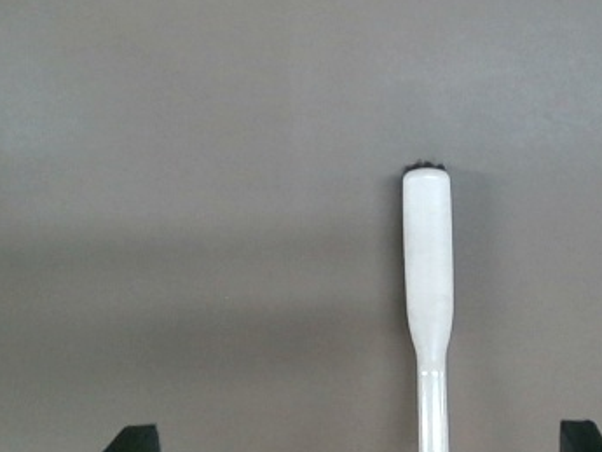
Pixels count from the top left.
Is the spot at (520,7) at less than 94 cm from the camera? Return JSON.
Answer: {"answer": true}
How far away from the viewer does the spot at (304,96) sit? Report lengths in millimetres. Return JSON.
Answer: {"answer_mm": 591}
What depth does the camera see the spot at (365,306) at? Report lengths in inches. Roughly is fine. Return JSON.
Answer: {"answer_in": 24}
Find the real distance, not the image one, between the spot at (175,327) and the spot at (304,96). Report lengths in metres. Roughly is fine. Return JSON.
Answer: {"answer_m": 0.24}
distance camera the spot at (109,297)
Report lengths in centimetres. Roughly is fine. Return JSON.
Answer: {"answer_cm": 64}
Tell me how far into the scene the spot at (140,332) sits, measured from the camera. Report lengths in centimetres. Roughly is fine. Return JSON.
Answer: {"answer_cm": 64}
